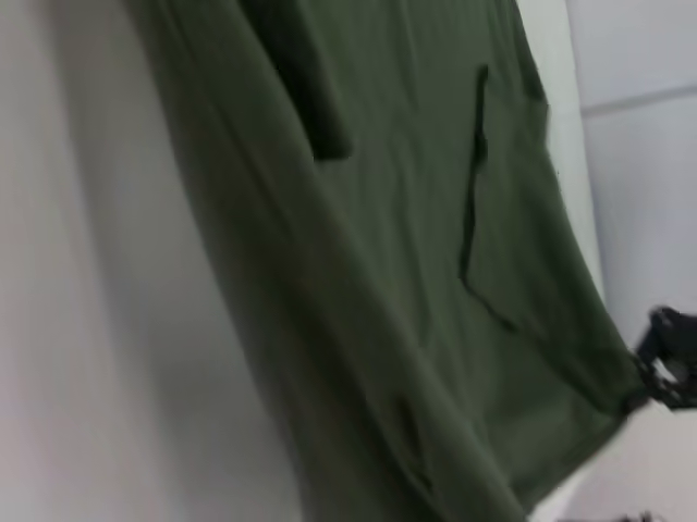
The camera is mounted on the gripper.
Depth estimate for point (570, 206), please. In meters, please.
approximately 0.721m
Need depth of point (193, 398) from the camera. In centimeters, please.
approximately 19.7cm
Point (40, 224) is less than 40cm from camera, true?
yes
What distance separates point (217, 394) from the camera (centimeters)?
approximately 20.6cm
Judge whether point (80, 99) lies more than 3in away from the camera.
yes
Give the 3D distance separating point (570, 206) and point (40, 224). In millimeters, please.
approximately 648mm
